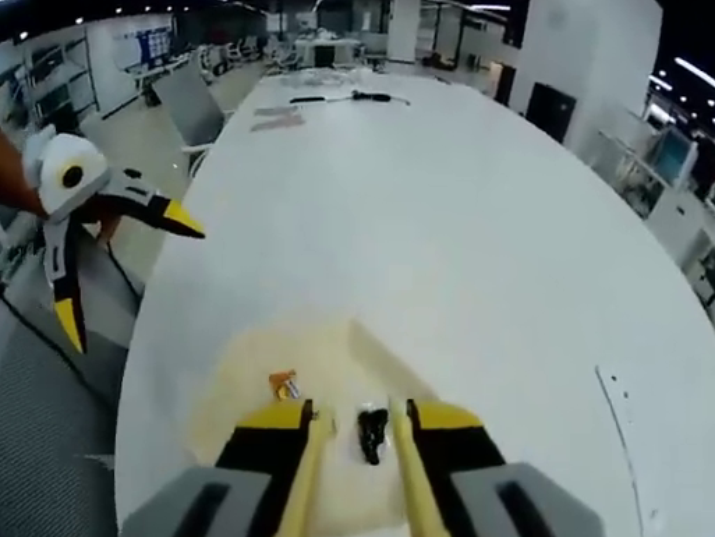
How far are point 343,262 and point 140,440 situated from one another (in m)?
0.325

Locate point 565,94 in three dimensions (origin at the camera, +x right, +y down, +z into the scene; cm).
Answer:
(174.0, -148.3, 168.0)

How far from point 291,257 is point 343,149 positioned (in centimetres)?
33.8

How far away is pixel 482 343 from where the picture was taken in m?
0.304

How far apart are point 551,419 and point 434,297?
205 mm

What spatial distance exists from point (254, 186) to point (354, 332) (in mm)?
349

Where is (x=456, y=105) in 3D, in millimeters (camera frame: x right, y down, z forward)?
(396, -660, 1006)

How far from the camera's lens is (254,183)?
498 mm

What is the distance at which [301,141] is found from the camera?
631 mm

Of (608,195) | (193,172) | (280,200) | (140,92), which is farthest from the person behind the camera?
(140,92)

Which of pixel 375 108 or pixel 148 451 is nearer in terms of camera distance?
pixel 148 451

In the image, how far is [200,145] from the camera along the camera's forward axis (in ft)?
3.616

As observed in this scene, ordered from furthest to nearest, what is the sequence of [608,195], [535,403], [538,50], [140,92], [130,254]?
[140,92]
[538,50]
[130,254]
[608,195]
[535,403]

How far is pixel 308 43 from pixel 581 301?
5.584 metres

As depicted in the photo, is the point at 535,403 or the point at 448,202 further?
the point at 448,202

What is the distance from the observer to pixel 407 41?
4519mm

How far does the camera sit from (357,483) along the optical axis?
7.82 inches

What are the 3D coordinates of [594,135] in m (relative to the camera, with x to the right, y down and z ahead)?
(2.089, -1.188, 1.763)

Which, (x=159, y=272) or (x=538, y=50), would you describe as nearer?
(x=159, y=272)

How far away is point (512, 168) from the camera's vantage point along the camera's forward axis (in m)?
0.631

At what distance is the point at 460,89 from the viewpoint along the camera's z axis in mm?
1279

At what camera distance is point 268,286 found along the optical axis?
1.125ft

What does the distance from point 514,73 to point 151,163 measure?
396.0 centimetres
